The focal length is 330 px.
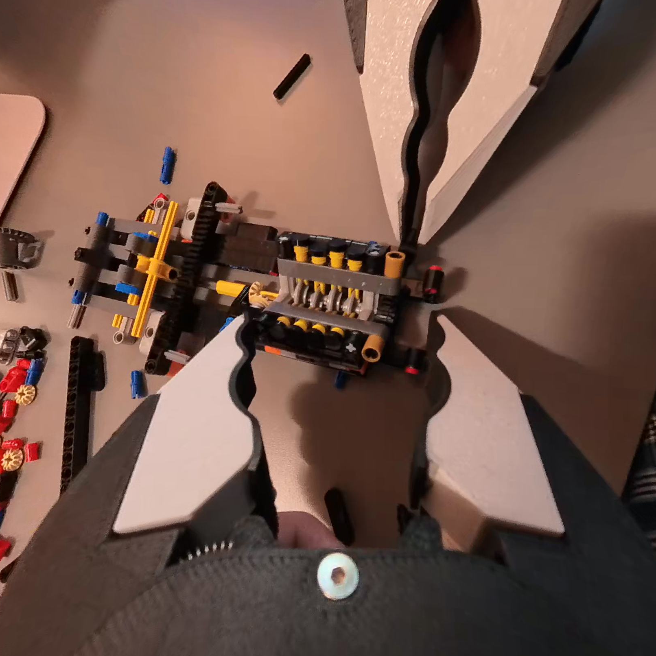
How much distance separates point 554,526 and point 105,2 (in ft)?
1.429

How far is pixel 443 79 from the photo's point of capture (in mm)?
182

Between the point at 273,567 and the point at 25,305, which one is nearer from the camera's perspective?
the point at 273,567

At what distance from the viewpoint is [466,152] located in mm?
121

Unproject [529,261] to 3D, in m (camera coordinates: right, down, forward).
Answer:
(0.091, -0.029, 0.146)

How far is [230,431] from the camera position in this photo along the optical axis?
0.077 meters

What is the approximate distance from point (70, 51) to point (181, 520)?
0.384 meters

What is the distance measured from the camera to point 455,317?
14.8 cm

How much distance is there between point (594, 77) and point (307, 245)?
6.33 inches

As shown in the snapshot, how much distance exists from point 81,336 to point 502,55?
9.34 inches

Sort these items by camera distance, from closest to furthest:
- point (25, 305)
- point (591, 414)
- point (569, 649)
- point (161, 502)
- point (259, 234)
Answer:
point (569, 649) < point (161, 502) < point (591, 414) < point (259, 234) < point (25, 305)

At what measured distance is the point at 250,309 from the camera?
0.144 meters

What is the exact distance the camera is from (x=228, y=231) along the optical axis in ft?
0.634

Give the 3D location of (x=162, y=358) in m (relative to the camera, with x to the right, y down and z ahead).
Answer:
(-0.082, 0.016, 0.165)

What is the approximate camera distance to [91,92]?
0.867 feet

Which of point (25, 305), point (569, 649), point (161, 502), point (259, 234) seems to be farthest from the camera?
point (25, 305)

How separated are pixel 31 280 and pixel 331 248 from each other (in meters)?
0.221

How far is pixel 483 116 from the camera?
0.115 meters

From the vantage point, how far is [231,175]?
207 mm

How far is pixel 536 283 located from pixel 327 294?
9.2 cm

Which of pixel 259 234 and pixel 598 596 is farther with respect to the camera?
pixel 259 234

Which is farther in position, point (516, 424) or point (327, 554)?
point (516, 424)

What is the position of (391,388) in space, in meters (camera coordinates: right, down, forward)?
(0.029, 0.028, 0.148)
